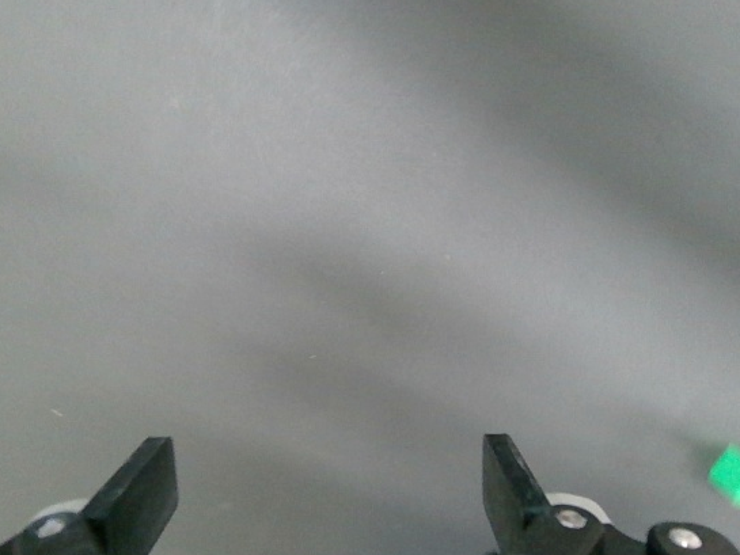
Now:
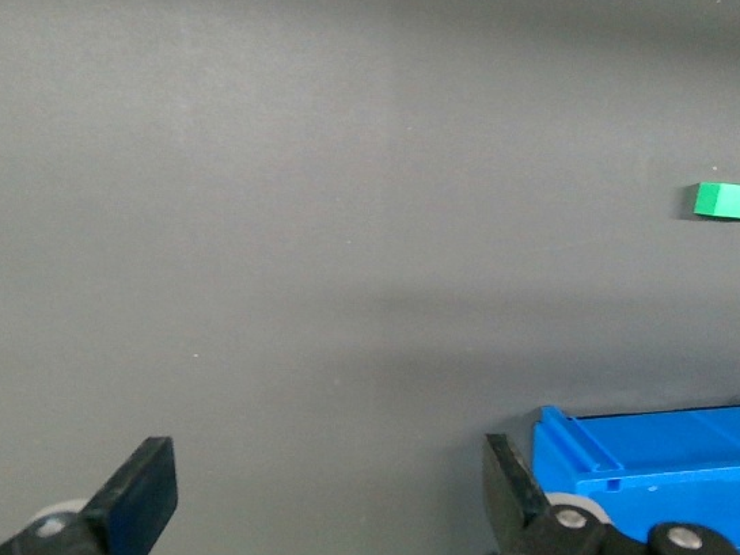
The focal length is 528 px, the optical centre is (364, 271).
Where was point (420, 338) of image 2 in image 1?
[348, 494]
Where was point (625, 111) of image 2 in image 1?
[695, 339]
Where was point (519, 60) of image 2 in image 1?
[613, 232]
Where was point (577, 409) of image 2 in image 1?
out of view
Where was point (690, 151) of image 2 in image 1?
[739, 409]
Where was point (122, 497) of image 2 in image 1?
on the gripper
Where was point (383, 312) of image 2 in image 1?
[319, 450]
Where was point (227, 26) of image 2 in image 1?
[281, 25]
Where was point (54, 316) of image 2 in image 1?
out of view
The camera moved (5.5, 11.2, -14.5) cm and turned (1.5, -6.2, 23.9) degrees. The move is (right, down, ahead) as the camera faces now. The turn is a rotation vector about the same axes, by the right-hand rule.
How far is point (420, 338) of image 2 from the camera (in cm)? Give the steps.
Match in image 1: (348, 494)
Lens distortion: small
Without the rotation = (348, 494) rotated by (-1.5, 6.2, -23.9) degrees = (501, 488)
Shift in y = 488 - 338 = 150 px
Pixels from centre = 488 - 271 = 217 px
Depth = (focal length · move down - pixels from centre · move ahead) / shift = (528 · 11.2 - 217 · (-14.5)) / 150 = (5913.6 - (-3146.5)) / 150 = 9060.1 / 150 = 60.4 cm
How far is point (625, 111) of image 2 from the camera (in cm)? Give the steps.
Match in image 1: (695, 339)
Lens distortion: small
Without the rotation = (695, 339) rotated by (-1.5, 6.2, -23.9) degrees = (782, 195)
Shift in x = 782 - 625 = 157 px
Pixels from centre = 782 - 364 = 418 px
Depth = (focal length · move right - pixels from centre · move ahead) / shift = (528 · 5.5 - 418 · (-14.5)) / 157 = (2904 - (-6061)) / 157 = 8965 / 157 = 57.1 cm
